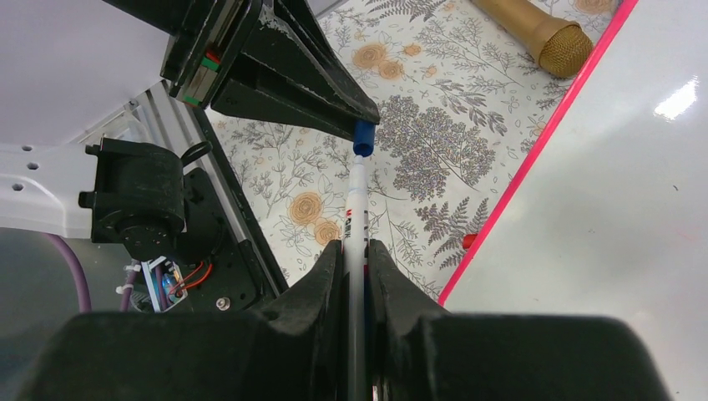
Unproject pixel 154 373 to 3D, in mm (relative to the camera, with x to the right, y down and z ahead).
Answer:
(-16, 14, 29)

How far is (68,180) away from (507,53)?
0.44 meters

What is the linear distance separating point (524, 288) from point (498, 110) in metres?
0.22

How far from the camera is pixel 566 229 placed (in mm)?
211

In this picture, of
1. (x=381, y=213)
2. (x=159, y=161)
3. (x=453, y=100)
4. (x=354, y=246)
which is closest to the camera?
(x=354, y=246)

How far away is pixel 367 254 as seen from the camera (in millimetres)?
120

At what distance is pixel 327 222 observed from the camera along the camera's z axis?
384 mm

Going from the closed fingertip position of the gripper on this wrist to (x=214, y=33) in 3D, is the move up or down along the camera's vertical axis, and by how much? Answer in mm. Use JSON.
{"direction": "up", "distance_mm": 89}

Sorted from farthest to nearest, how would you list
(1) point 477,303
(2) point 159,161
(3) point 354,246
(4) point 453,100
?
(4) point 453,100, (2) point 159,161, (1) point 477,303, (3) point 354,246

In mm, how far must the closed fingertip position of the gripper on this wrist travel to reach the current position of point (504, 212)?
130

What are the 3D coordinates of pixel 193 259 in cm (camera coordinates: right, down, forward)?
(-17.2, 5.7, 37.5)

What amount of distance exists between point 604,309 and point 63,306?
56.2cm

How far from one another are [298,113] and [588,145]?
0.514ft

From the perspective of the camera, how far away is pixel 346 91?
0.19m

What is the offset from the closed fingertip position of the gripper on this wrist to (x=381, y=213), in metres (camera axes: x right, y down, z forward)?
(0.025, -0.009, 0.222)

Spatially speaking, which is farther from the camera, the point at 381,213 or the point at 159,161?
the point at 381,213

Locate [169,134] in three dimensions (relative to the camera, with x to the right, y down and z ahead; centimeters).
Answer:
(-26.8, -9.9, 50.9)

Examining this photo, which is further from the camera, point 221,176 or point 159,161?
point 221,176

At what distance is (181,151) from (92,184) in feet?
0.73

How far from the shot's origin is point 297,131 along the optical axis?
0.45 metres

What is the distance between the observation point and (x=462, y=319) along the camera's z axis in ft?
0.10

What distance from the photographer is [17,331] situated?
444 millimetres

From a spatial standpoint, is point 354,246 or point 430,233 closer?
point 354,246

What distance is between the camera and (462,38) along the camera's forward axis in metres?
0.44

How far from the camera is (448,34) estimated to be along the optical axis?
0.45 meters

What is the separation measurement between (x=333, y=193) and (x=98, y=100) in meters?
0.42

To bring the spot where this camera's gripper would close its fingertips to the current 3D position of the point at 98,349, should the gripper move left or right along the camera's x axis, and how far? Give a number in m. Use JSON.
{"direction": "left", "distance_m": 0.021}
